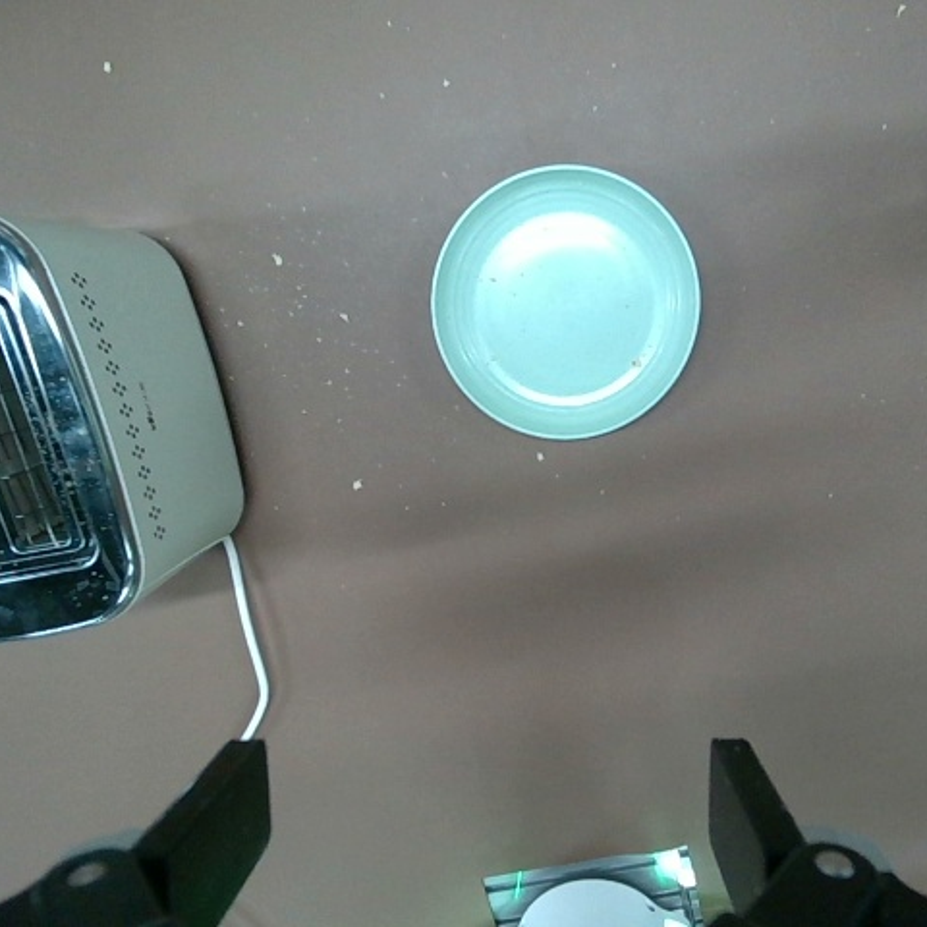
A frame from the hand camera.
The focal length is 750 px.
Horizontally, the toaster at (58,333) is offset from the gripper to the left.
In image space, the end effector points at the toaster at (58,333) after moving up.
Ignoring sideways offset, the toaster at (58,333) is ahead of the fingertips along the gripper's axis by 26cm.
